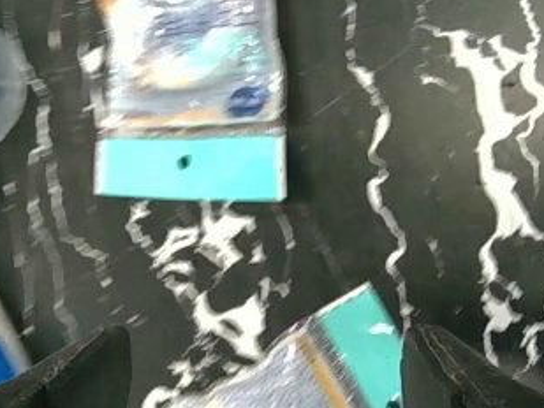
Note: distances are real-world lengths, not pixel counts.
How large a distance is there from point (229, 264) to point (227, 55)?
7.1 centimetres

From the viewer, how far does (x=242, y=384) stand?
0.775 feet

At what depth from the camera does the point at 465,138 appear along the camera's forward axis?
207 mm

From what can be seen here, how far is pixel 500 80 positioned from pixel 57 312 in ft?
0.62

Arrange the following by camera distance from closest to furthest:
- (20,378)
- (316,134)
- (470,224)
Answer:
(20,378)
(470,224)
(316,134)

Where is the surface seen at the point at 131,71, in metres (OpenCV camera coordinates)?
(-0.048, -0.045, 0.241)

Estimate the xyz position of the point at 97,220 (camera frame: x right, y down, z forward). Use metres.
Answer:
(-0.066, 0.007, 0.269)

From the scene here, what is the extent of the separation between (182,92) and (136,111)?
2.5 centimetres

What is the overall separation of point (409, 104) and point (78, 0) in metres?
0.13

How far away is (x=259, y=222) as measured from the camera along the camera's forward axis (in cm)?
23.8

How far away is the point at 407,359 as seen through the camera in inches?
5.41

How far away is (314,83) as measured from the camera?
8.92 inches

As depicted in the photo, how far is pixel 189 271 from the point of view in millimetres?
252

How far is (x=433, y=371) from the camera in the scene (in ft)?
0.36

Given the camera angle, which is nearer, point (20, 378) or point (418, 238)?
point (20, 378)

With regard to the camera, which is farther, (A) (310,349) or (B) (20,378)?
(A) (310,349)

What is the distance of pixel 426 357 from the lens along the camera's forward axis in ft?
0.38

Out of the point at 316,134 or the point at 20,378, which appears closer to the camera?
the point at 20,378

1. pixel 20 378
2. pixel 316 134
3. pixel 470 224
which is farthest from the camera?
pixel 316 134

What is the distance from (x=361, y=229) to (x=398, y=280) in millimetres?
20

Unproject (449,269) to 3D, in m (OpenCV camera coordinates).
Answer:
(0.055, 0.021, 0.211)

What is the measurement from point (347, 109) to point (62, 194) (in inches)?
4.77

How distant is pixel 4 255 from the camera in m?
0.29
